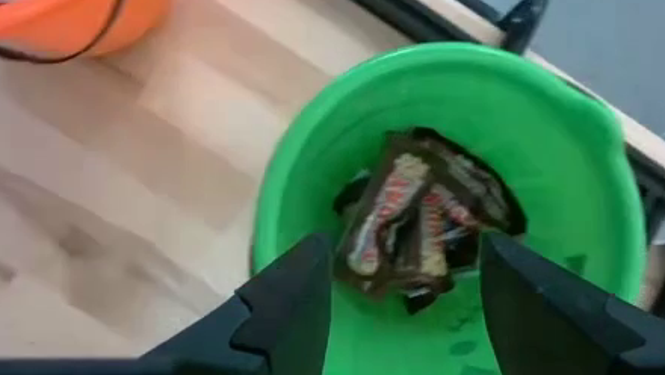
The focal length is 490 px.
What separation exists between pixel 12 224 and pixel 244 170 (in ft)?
0.49

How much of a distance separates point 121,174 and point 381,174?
0.568 feet

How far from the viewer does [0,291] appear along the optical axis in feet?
1.08

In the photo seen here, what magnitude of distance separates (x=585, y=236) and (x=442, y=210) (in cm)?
9.2

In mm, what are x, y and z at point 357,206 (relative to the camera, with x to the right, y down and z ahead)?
(16, 12, 312)

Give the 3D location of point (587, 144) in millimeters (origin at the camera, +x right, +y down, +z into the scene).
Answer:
(114, -19, 212)

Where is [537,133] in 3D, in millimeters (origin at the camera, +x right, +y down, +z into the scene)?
(102, -27, 236)

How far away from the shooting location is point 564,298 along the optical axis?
73 mm

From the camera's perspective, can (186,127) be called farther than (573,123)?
Yes

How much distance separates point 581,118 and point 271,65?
0.681ft

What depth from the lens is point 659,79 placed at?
1.19 metres

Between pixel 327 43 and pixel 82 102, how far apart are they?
0.547ft

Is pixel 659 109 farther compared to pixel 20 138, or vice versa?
pixel 659 109

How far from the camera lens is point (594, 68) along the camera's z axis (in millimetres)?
1188

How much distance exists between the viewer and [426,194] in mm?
296

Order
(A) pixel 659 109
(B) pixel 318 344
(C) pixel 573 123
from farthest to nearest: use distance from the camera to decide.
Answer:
(A) pixel 659 109
(C) pixel 573 123
(B) pixel 318 344

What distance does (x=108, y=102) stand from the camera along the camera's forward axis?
336 millimetres

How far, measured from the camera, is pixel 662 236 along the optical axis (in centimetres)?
31.9

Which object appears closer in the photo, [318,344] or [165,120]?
[318,344]

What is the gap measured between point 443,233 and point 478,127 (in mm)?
77

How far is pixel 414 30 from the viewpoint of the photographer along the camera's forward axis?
13.01 inches

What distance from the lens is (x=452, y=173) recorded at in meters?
0.30

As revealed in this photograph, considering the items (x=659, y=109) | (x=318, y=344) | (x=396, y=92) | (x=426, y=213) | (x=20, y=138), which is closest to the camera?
(x=318, y=344)
